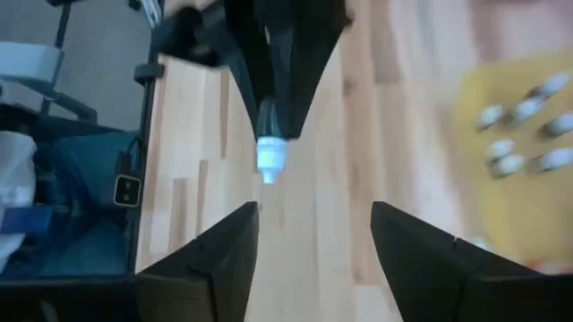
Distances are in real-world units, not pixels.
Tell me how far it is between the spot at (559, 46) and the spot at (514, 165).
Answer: Approximately 0.185 m.
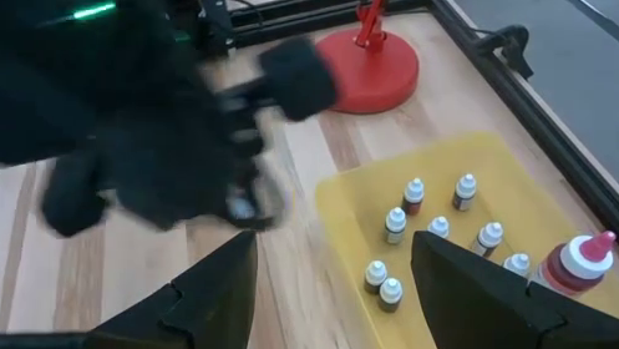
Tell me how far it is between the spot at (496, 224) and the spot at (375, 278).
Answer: Approximately 0.118 m.
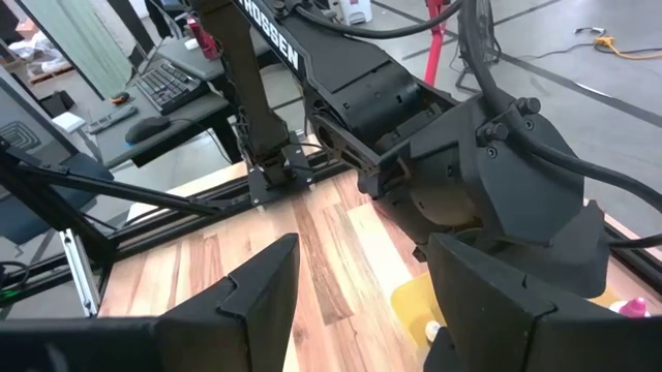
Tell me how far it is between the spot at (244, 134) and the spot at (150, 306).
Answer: Approximately 0.318 m.
